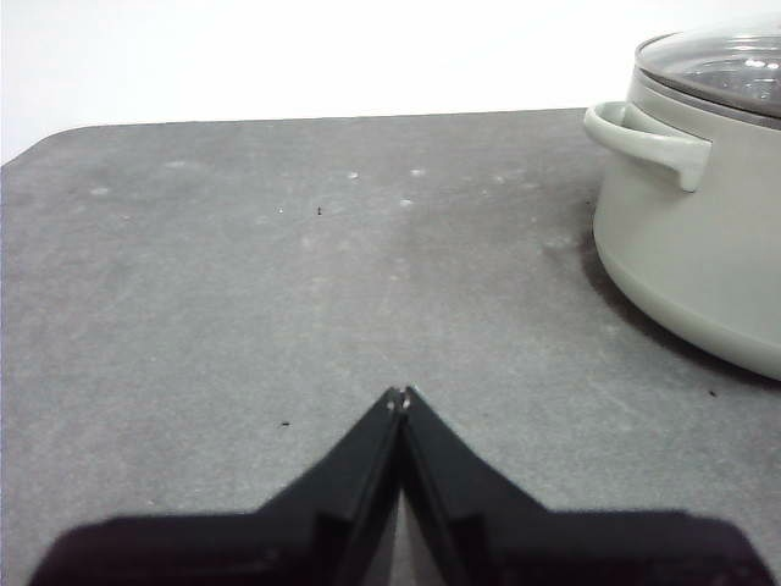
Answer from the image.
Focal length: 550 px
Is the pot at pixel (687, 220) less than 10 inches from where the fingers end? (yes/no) yes
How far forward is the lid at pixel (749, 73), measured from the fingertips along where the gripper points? 28.1 centimeters
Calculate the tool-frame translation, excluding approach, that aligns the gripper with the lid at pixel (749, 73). right by 23.2 centimeters and up by 8.0 centimeters
